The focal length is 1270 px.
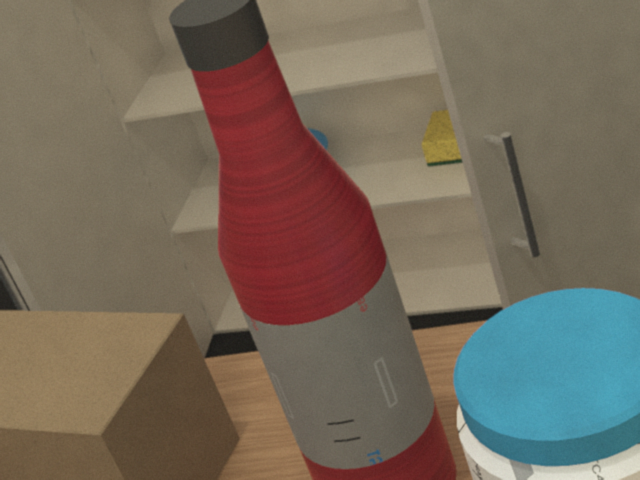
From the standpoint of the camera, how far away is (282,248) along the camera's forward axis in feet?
1.477

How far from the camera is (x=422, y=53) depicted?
67.54 inches

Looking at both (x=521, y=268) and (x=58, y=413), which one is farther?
(x=521, y=268)

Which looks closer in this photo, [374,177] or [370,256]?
[370,256]

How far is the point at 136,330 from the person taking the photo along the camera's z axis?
0.560 m

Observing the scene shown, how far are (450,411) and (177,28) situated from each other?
238mm

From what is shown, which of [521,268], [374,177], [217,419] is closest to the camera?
[217,419]

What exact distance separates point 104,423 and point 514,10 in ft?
3.046

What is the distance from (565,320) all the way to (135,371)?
7.79 inches

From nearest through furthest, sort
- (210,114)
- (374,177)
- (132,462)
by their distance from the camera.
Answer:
(210,114)
(132,462)
(374,177)

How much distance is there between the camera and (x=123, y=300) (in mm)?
1754

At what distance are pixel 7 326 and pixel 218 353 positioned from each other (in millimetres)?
1408

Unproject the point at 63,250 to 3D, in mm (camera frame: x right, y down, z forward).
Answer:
(-326, 13, 1614)

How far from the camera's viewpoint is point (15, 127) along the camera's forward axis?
1.545 m

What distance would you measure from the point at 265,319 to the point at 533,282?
103.7 cm

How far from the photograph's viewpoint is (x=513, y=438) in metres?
0.387

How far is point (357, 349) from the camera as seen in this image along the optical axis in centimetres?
47.5

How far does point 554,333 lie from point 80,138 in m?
1.356

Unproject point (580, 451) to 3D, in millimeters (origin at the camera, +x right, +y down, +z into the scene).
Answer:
(78, 63, 381)

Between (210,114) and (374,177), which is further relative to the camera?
(374,177)

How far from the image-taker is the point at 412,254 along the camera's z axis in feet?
6.728

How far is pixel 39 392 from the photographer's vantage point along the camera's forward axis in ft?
1.782

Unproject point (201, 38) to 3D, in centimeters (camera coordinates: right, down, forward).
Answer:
(-3.9, -6.6, 41.9)
